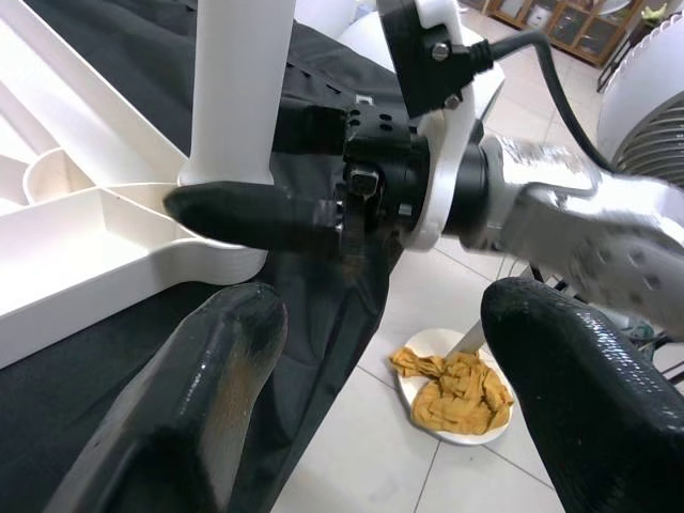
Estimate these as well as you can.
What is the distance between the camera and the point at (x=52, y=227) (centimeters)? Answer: 21.8 centimeters
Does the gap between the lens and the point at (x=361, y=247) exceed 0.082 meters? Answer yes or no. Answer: yes
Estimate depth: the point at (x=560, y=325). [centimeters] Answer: 7.5 centimeters
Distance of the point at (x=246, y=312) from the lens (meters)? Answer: 0.084 meters
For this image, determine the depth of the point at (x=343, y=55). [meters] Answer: 0.523 meters
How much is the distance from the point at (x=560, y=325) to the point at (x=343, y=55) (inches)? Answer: 20.4 inches
